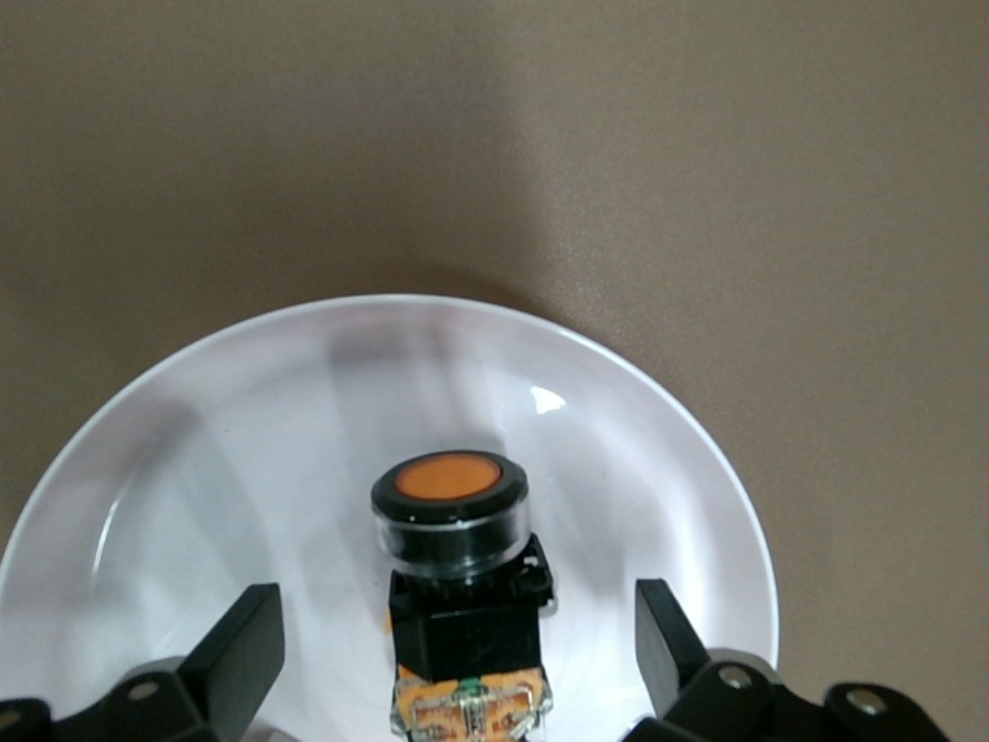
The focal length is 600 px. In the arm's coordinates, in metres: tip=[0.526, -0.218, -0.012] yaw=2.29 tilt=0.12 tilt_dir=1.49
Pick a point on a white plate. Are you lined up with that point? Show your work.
White plate: pixel (221, 478)
Spot straight below the gripper: (458, 591)
Gap right in the picture ≈ -0.056 m
Gap up in the picture ≈ 0.040 m
Picture right, in the arm's axes = (cos(yaw), sin(yaw)) = (cos(2.29), sin(2.29)) = (-0.659, 0.752)
Picture up, in the arm's axes = (-sin(yaw), cos(yaw)) = (-0.752, -0.659)
Move = gap right × picture right + gap up × picture up = -0.056 × (-0.659, 0.752) + 0.040 × (-0.752, -0.659) = (0.007, -0.068) m
Goal = tip + move = (0.526, -0.218) + (0.007, -0.068) = (0.533, -0.286) m
Distance to move = √(0.007² + (-0.068)²) = 0.068 m
Lined up (within 0.02 m)? 0.068 ≥ 0.02, so no
